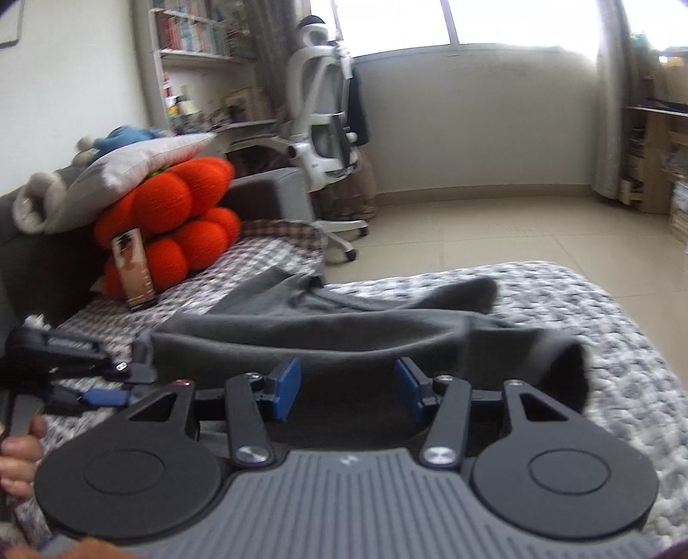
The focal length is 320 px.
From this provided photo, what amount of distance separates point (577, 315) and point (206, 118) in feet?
6.013

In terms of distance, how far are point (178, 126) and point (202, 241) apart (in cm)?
96.0

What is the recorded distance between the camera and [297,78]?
1031mm

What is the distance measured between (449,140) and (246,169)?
125.3 centimetres

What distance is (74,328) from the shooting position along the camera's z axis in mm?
479

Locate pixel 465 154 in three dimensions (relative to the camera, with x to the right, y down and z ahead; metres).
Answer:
(0.763, -0.836, 1.826)

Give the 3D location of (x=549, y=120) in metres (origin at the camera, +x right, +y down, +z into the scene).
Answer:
(1.300, -1.054, 1.534)

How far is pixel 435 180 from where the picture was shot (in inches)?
77.35

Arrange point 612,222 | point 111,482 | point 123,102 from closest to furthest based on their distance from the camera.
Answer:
point 111,482 < point 123,102 < point 612,222

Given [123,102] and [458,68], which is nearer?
[123,102]

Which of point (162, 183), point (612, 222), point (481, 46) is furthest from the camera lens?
point (481, 46)

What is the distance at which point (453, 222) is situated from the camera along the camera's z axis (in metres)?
1.620

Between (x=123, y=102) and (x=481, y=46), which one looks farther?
(x=481, y=46)

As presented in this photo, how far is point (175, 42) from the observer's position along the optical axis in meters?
1.028

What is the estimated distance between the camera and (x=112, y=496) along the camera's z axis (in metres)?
0.035

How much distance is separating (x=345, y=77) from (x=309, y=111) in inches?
11.45

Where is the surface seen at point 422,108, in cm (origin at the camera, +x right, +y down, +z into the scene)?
(47.9, -111.3, 175.1)

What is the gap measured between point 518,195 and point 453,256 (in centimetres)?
101.0

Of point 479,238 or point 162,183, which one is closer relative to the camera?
point 162,183

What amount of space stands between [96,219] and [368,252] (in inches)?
44.99

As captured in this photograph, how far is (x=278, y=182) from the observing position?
709mm

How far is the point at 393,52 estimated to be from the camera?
1.608m

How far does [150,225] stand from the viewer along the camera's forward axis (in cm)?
52.0
